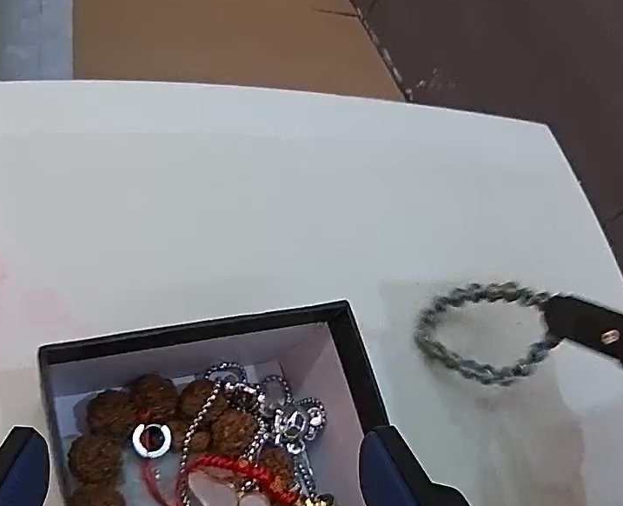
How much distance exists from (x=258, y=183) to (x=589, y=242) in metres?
0.27

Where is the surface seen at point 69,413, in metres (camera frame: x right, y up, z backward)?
(-0.081, -0.055, -0.164)

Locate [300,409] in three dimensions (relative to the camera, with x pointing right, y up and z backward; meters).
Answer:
(-0.003, -0.057, -0.192)

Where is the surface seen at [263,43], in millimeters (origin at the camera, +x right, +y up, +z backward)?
(-84, 436, -1053)

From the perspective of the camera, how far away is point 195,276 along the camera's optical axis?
0.23 meters

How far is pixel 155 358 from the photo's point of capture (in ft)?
0.54

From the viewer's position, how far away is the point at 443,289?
0.29 metres

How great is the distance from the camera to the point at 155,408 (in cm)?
17.4

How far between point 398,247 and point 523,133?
0.651ft

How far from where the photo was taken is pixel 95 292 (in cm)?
20.7

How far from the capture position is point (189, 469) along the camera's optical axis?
16.3cm

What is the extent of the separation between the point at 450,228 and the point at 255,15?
0.95 m

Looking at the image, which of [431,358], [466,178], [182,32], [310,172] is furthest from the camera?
[182,32]

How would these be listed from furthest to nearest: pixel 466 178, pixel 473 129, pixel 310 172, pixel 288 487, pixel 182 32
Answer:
pixel 182 32
pixel 473 129
pixel 466 178
pixel 310 172
pixel 288 487

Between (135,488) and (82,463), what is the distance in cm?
2.0

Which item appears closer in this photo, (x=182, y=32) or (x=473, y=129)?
(x=473, y=129)

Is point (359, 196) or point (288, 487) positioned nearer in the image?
point (288, 487)

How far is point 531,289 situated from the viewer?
321mm

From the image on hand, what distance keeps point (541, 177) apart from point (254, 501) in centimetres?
33.2

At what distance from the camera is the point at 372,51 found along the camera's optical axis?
118.9 cm

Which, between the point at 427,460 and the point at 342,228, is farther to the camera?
the point at 342,228

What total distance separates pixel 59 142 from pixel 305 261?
0.13 meters

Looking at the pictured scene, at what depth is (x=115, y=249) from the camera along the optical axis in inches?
8.66
